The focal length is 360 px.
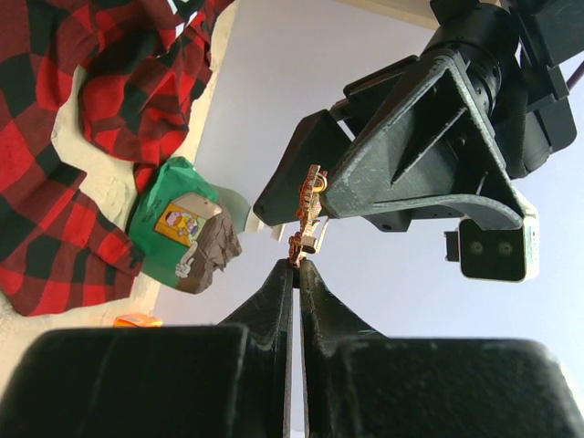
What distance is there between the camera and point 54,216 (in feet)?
0.97

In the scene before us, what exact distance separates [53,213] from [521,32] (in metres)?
0.36

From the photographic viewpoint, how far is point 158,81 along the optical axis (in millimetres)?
376

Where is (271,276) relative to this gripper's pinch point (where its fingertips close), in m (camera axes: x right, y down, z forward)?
(-0.008, 0.000, -0.030)

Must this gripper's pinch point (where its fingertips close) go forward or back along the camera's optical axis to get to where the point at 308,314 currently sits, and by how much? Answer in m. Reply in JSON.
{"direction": "back", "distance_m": 0.060}

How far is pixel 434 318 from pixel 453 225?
0.19 metres

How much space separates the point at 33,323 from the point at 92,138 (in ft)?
0.62

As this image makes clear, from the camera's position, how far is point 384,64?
2.340 feet

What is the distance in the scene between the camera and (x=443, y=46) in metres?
0.21

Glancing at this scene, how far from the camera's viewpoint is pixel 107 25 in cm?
29.0

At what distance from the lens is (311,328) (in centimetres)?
7.9

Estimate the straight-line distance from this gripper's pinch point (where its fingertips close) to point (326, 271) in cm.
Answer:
57.3

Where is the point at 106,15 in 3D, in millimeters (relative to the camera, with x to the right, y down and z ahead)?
(-153, -165, 280)

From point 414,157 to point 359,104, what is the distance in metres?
0.06

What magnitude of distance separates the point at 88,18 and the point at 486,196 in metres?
0.30

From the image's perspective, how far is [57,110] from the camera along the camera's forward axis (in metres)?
0.29

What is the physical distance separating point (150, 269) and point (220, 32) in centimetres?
44.5

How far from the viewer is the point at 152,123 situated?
46.2cm

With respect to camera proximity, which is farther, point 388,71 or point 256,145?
point 256,145

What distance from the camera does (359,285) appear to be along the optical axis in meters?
0.71

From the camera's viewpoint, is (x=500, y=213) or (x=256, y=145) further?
(x=256, y=145)

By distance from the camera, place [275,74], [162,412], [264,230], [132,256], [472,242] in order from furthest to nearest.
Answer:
[275,74] → [264,230] → [132,256] → [472,242] → [162,412]

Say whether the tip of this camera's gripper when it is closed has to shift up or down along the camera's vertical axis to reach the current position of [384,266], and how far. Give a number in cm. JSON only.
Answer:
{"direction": "down", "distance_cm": 6.6}

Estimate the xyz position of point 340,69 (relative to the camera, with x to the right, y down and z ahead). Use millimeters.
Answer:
(83, -309, 713)

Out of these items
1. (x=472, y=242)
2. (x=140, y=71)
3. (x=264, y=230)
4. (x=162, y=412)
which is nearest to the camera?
(x=162, y=412)

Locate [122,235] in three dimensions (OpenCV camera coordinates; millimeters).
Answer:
(-213, 14, 431)

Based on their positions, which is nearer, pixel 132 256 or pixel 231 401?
pixel 231 401
